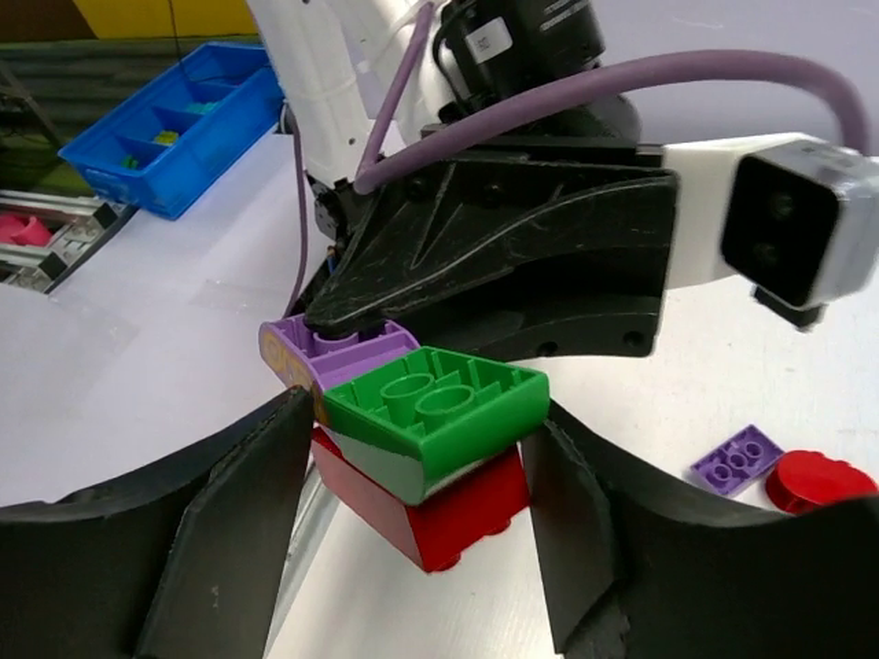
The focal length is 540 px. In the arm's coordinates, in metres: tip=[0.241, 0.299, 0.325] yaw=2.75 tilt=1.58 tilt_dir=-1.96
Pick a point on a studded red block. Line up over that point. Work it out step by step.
Studded red block: at (474, 508)
Going straight down, the gripper lands at: (495, 631)
Error right in the picture ≈ 0.015 m (as if seen from straight overhead; perspective puts the point's pixel left of the landing spot)
Error up in the picture ≈ -0.033 m (as if seen from straight overhead; perspective puts the point's pixel above the landing spot)
Picture right, in the arm's axes = (cos(yaw), sin(yaw)) = (cos(2.75), sin(2.75)) = (-0.924, 0.382)
Picture up, in the arm's axes = (-sin(yaw), cos(yaw)) = (-0.382, -0.924)
Move = error right × picture right + error up × picture up = 0.015 × (-0.924, 0.382) + (-0.033) × (-0.382, -0.924) = (-0.001, 0.036) m
Target = tip + move = (0.241, 0.299) + (-0.001, 0.036) = (0.240, 0.335) m
Length of the move = √((-0.001)² + 0.036²) = 0.036 m
Already lined up (within 0.02 m)? 0.036 ≥ 0.02, so no
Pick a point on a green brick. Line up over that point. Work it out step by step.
Green brick: at (419, 419)
Going straight down, the gripper lands at: (495, 631)
Error right in the picture ≈ 0.007 m (as if seen from straight overhead; perspective puts the point's pixel left of the landing spot)
Error up in the picture ≈ -0.024 m (as if seen from straight overhead; perspective puts the point's pixel above the landing spot)
Picture right, in the arm's axes = (cos(yaw), sin(yaw)) = (cos(2.75), sin(2.75)) = (-0.924, 0.382)
Picture up, in the arm's axes = (-sin(yaw), cos(yaw)) = (-0.382, -0.924)
Move = error right × picture right + error up × picture up = 0.007 × (-0.924, 0.382) + (-0.024) × (-0.382, -0.924) = (0.003, 0.025) m
Target = tip + move = (0.241, 0.299) + (0.003, 0.025) = (0.244, 0.324) m
Length of the move = √(0.003² + 0.025²) = 0.025 m
Already lined up (within 0.02 m)? 0.025 ≥ 0.02, so no
